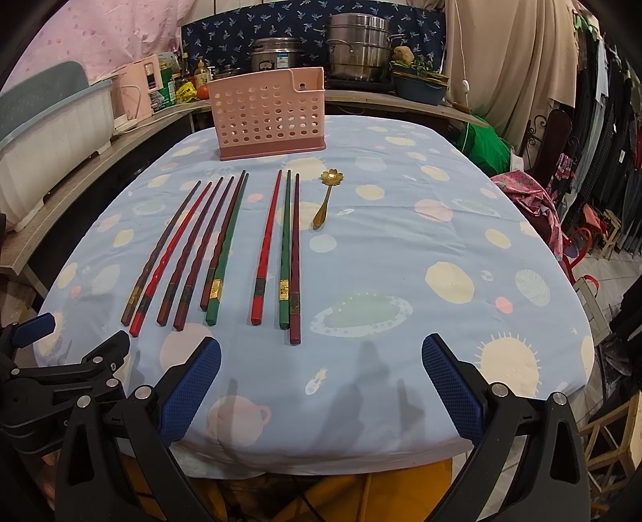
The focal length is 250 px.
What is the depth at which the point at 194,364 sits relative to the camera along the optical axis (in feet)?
0.27

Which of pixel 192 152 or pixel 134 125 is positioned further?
pixel 134 125

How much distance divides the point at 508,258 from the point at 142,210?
1.547 ft

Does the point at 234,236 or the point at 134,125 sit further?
the point at 134,125

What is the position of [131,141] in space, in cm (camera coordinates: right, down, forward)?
(-42.0, -28.3, 37.0)

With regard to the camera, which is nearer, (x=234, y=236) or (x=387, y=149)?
(x=234, y=236)

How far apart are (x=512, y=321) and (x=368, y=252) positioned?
0.480ft

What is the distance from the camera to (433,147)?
422mm

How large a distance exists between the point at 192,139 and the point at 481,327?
674 millimetres

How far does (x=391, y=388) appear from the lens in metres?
0.14

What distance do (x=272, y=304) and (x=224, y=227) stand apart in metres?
0.11

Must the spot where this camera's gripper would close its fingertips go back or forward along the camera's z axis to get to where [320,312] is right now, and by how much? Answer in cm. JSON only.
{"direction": "forward", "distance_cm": 4.9}

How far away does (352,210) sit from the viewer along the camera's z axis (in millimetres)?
263

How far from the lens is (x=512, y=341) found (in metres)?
0.15

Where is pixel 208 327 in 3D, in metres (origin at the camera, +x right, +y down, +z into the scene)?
(-0.084, 0.043, 0.167)

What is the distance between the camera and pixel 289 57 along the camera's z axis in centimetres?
76.5

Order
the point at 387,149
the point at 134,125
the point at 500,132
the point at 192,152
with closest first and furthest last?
1. the point at 387,149
2. the point at 192,152
3. the point at 134,125
4. the point at 500,132

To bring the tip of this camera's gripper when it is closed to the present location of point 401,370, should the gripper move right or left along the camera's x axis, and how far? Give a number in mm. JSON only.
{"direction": "right", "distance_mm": 50}

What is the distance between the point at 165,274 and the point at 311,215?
0.16 meters

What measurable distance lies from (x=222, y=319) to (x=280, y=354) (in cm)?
5.4

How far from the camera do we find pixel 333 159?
350 mm

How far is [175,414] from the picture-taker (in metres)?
0.06

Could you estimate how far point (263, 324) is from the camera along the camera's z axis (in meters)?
0.17

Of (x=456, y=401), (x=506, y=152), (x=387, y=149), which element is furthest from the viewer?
(x=506, y=152)

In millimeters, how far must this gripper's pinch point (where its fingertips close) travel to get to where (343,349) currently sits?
36

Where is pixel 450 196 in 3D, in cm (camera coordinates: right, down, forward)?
(16.8, -9.7, 28.8)

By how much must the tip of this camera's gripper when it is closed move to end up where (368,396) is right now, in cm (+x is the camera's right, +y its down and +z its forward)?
(2.7, 4.0, 0.7)
